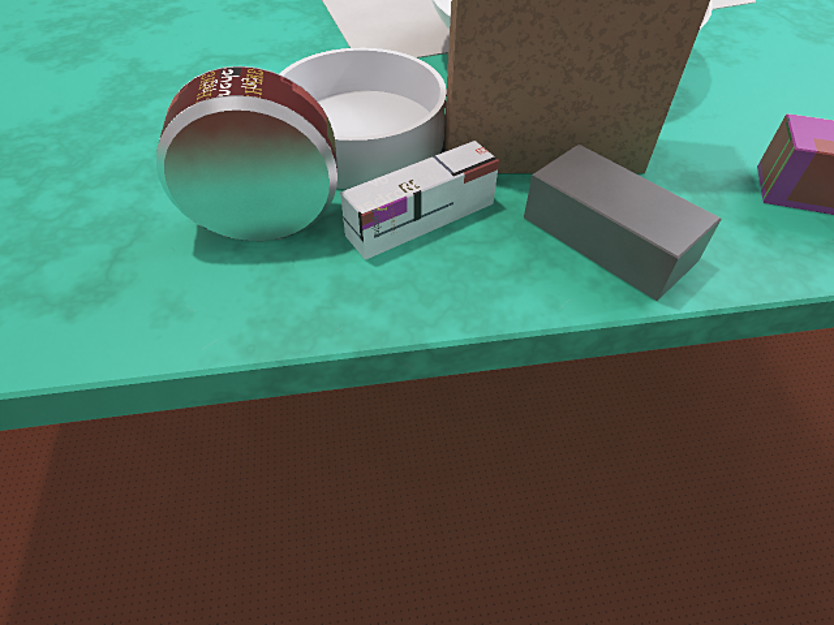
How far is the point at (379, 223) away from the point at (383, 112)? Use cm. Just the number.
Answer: 13
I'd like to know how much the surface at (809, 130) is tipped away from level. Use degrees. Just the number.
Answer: 0
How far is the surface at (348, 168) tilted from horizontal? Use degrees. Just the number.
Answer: 90
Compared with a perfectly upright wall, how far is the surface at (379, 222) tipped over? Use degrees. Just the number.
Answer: 0
